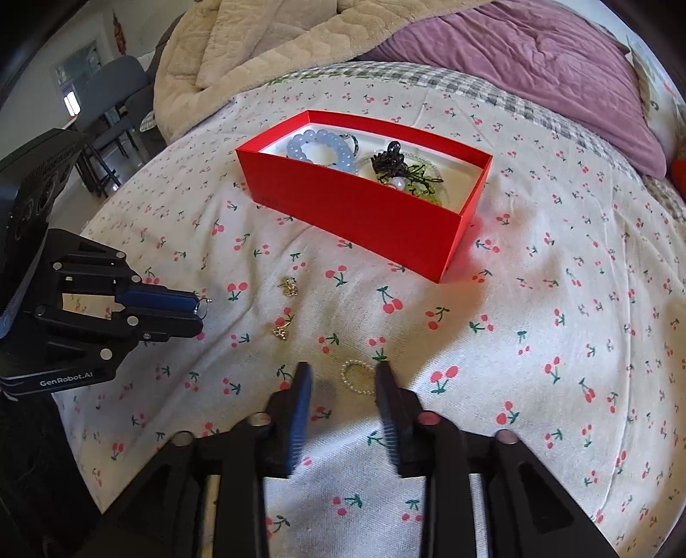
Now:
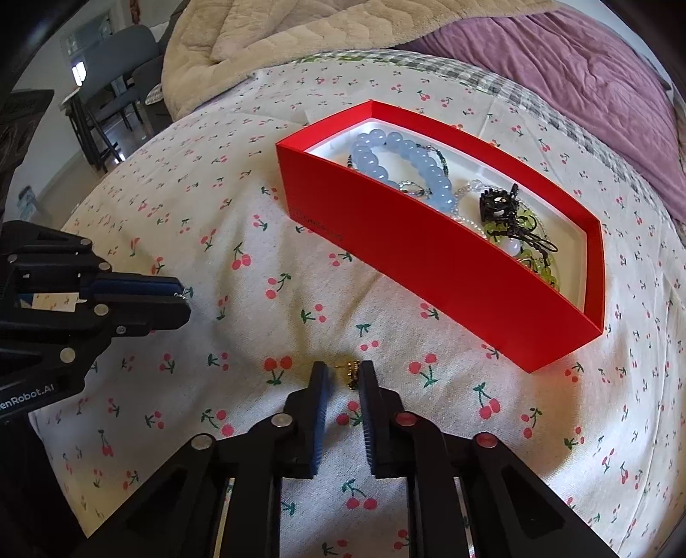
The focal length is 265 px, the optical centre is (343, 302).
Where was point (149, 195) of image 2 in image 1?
[153, 201]
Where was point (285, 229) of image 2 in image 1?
[249, 208]
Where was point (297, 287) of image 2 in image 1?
[252, 239]
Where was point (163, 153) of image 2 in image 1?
[162, 170]
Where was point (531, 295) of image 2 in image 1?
[394, 203]
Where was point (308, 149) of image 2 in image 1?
[259, 150]
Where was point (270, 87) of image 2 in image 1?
[247, 109]
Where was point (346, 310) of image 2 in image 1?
[284, 247]
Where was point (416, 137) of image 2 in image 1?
[340, 131]
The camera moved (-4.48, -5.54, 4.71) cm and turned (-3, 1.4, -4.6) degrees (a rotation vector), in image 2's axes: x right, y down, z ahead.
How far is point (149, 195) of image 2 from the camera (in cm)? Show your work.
In image 1: (153, 201)
Lens distortion: too large to triangulate
Depth ≈ 19.6 cm
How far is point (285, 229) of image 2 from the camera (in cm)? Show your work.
In image 1: (249, 208)
Lens distortion: too large to triangulate
Depth ≈ 16.2 cm
